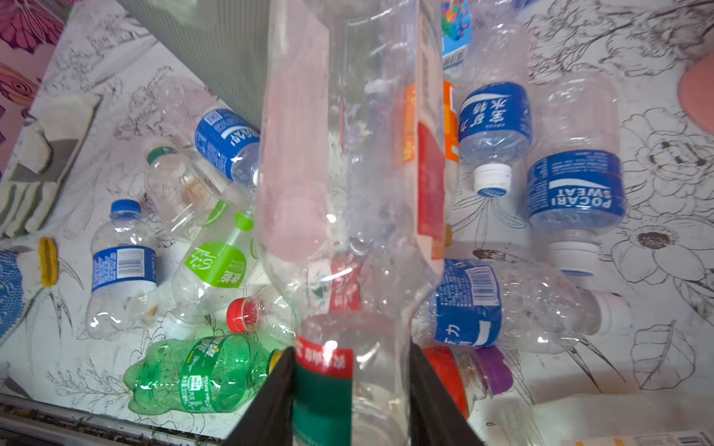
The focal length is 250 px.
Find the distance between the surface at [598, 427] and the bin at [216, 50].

Around 16 in, point to point.

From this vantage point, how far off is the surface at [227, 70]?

Around 9 in.

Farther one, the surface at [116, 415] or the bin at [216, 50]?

The surface at [116, 415] is deeper.

